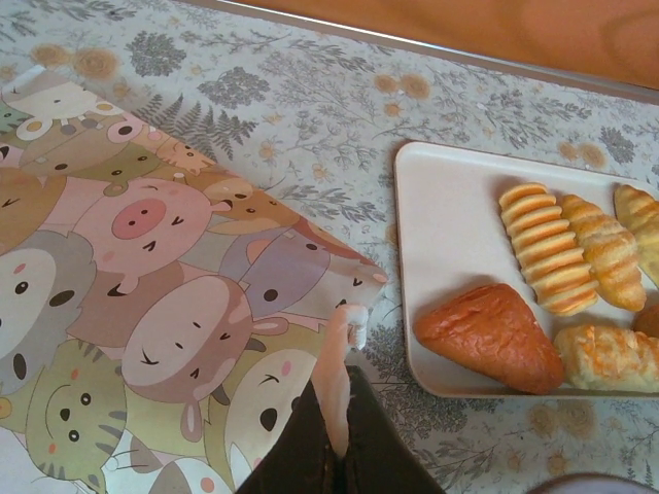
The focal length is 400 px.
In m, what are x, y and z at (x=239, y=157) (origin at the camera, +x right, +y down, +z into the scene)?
(-0.090, -0.088, 0.400)

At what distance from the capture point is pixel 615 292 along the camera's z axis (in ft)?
1.390

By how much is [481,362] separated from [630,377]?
149 millimetres

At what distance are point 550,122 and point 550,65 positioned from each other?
0.126 metres

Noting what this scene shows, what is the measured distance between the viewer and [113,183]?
0.847 ft

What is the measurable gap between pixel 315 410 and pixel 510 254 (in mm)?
417

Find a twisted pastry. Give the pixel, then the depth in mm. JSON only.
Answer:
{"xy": [609, 254], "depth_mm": 419}

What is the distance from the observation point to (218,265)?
0.205 metres

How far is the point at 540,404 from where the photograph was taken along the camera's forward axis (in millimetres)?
380

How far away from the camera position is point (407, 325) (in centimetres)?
36.6

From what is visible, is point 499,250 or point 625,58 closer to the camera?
point 499,250

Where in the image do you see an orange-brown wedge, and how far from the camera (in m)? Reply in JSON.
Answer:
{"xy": [485, 334], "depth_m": 0.344}

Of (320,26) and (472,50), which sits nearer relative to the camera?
(320,26)

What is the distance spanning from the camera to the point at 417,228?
418mm

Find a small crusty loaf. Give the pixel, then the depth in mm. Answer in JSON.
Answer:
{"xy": [609, 355], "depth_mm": 365}

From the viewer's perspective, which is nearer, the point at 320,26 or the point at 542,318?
the point at 542,318

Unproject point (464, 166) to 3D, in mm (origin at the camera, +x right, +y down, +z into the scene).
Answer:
(158, -93, 469)

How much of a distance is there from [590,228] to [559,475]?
9.83 inches

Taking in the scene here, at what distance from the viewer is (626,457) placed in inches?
15.00

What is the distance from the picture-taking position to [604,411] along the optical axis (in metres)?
0.394

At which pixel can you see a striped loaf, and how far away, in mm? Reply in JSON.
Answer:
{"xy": [546, 247], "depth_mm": 406}
